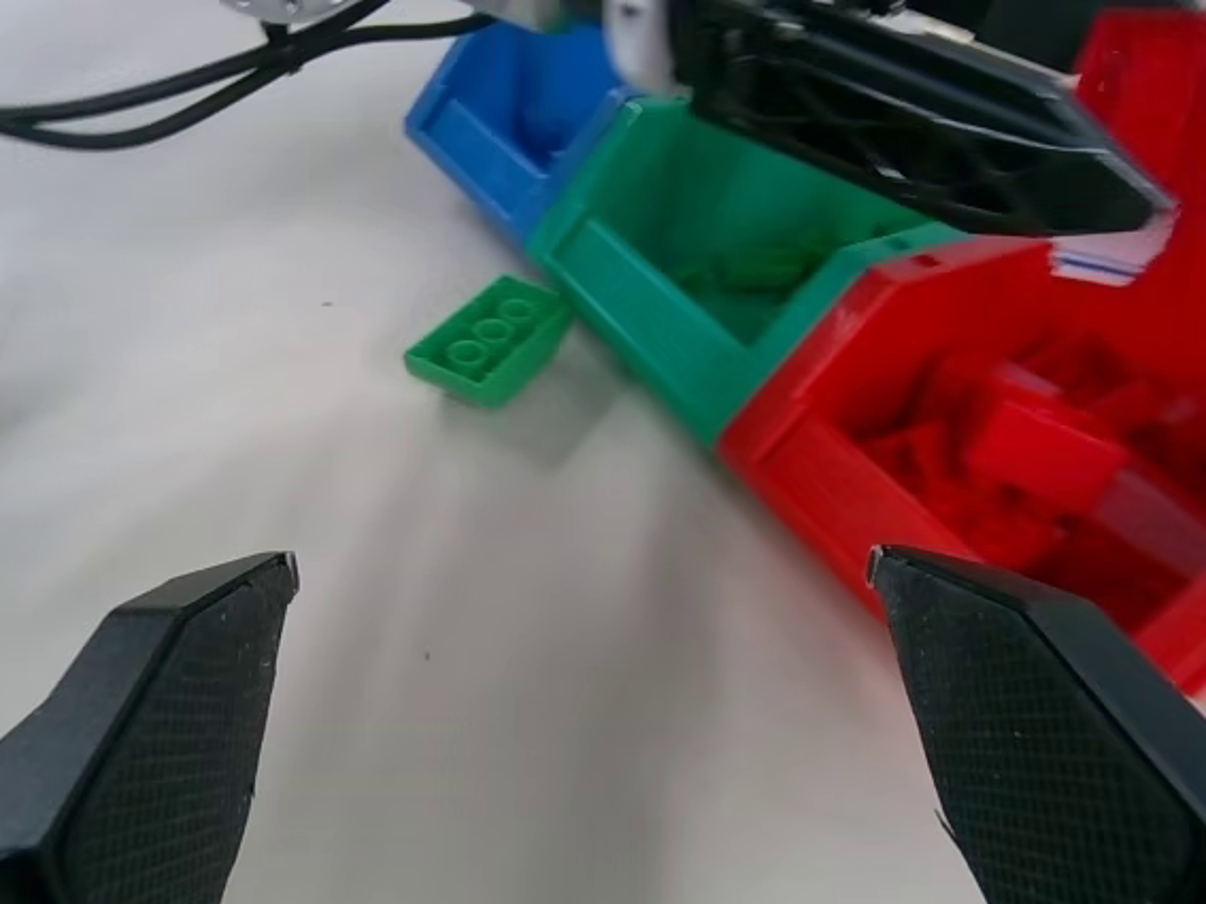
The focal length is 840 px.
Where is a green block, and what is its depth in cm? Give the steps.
Position in the image: (490, 349)
Endpoints: (464, 308), (526, 384)
Size in pixels = sqrt((526 - 464)^2 + (384 - 308)^2) = 98 px
Physical size ≈ 3.5 cm
Depth = focal length * physical size / size in pixels = 840 * 3.5 / 98 = 30.0 cm
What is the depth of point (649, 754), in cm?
20.4
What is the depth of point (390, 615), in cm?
22.9
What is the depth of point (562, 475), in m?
0.267
